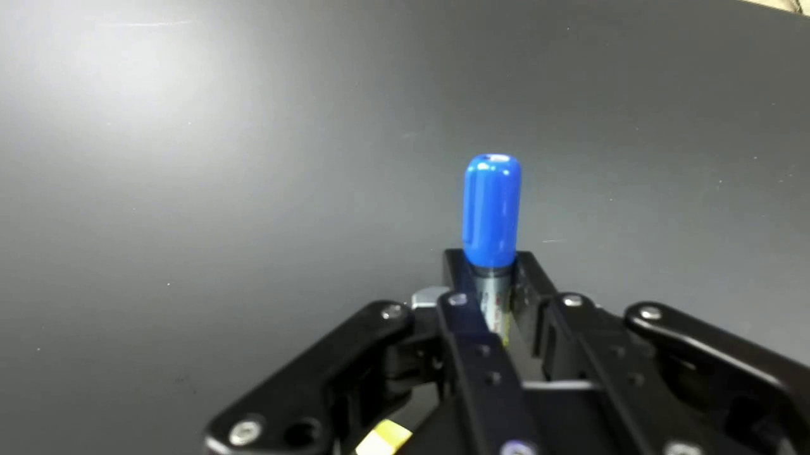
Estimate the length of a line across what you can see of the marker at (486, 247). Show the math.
Physical size ≈ 1.8 cm
Edge pixels: (463, 246), (516, 250)
Size in pixels = √((516 - 463)² + (250 - 246)²) = 53 px
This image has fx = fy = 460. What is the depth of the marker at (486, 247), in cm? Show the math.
Distance from the camera = focal length · physical size / size in pixels = 460 · 1.8 / 53 = 15.6 cm
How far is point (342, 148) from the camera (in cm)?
35.3
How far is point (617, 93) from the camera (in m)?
0.344
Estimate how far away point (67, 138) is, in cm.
37.3
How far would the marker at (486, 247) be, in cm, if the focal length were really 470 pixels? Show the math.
Distance from the camera = focal length · physical size / size in pixels = 470 · 1.8 / 53 = 16.0 cm
